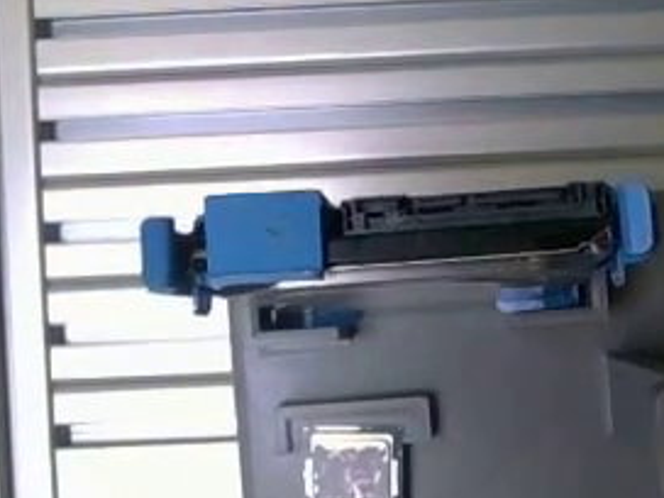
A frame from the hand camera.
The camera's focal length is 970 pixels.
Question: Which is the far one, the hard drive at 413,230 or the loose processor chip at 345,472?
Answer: loose processor chip

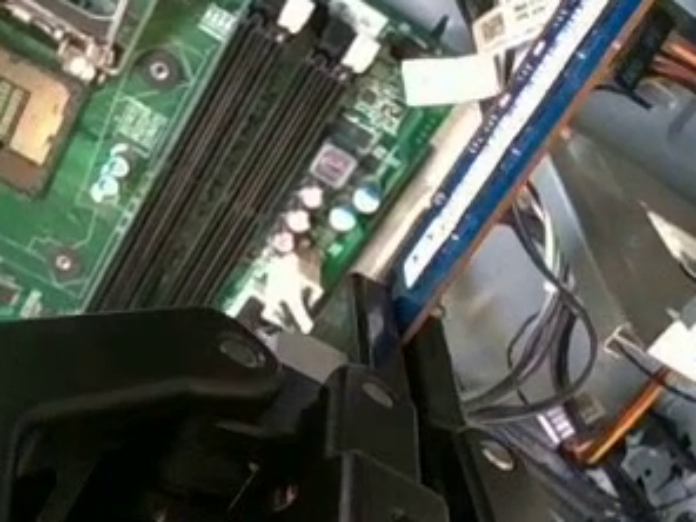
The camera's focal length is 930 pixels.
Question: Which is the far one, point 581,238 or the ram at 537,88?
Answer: point 581,238

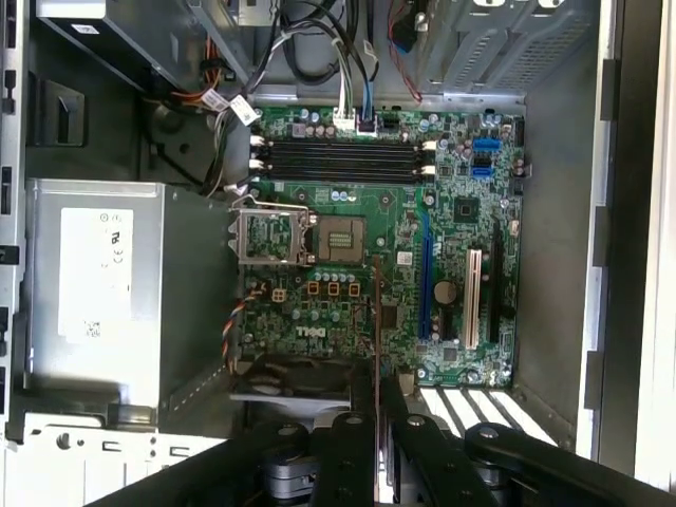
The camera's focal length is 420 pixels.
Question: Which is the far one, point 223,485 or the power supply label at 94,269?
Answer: power supply label at 94,269

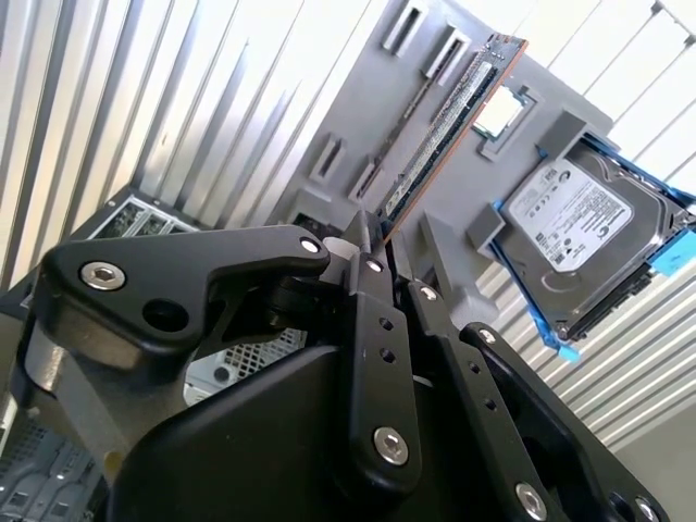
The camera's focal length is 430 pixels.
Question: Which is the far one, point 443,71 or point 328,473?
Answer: point 443,71

